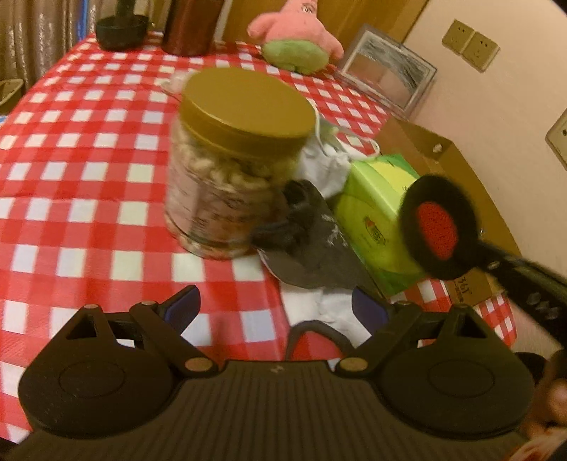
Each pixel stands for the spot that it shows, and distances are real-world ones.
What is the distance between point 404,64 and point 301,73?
261mm

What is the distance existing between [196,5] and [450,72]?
58.9 centimetres

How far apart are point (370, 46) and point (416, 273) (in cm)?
57.1

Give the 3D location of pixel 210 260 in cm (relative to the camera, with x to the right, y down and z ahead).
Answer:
(-5.8, 3.2, 22.8)

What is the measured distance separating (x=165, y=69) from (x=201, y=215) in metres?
0.370

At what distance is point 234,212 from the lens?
0.182m

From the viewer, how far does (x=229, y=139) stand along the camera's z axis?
0.138 meters

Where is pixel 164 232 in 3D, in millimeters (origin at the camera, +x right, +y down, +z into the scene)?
(-101, 7, 227)

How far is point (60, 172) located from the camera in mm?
214

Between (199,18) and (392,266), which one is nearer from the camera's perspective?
(392,266)

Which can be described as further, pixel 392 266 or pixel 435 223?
pixel 392 266

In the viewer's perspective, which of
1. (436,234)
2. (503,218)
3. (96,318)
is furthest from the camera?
(503,218)

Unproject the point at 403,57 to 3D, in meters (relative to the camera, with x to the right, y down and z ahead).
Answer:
(0.310, -0.407, 0.494)

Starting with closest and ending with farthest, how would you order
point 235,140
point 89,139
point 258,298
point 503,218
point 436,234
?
point 235,140, point 436,234, point 258,298, point 89,139, point 503,218

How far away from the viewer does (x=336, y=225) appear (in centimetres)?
25.1

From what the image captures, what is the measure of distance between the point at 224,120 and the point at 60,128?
0.935 feet

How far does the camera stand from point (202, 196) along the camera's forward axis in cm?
17.0

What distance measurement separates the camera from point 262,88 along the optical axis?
0.548ft

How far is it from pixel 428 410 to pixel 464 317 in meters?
0.052

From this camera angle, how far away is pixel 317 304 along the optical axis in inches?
8.41

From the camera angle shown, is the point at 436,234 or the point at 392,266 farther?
the point at 392,266

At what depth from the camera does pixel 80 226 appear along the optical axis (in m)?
0.196

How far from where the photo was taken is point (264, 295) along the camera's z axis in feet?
0.738
